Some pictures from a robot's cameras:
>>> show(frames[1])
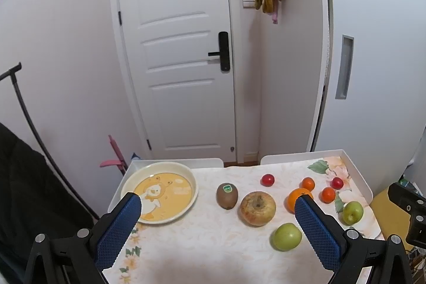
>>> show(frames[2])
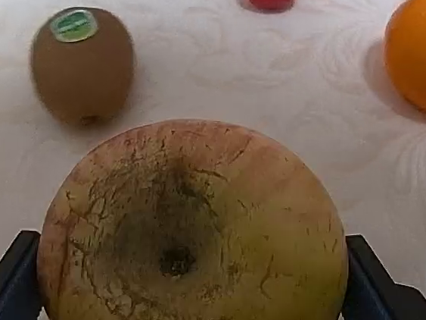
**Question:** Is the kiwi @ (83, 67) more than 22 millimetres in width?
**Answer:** yes

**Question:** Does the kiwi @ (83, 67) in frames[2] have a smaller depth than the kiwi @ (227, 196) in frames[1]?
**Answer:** yes

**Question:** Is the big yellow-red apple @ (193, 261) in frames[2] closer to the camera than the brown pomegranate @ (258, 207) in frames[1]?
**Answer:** yes

